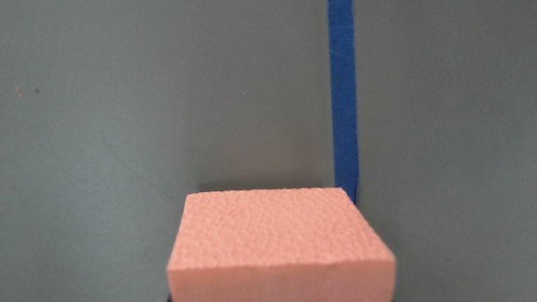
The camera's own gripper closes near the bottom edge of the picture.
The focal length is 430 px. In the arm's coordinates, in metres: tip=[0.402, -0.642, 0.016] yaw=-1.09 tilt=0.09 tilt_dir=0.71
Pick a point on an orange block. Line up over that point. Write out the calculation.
Orange block: pixel (281, 272)
Going straight down, the gripper lands at: (272, 288)
Offset right in the image ≈ 0.000 m
Offset up in the image ≈ 0.020 m
Image right, in the arm's axes = (cos(yaw), sin(yaw)) = (cos(-1.09), sin(-1.09)) = (0.462, -0.887)
Image up, in the arm's axes = (-sin(yaw), cos(yaw)) = (0.887, 0.462)
Move = offset right · image right + offset up · image up = 0.000 · (0.462, -0.887) + 0.020 · (0.887, 0.462) = (0.018, 0.009) m
New position = tip + move = (0.402, -0.642) + (0.018, 0.009) = (0.420, -0.633) m
Distance to move = √(0.018² + 0.009²) = 0.02012 m
Lined up already (within 0.02 m)? 0.02012 ≥ 0.02, so no
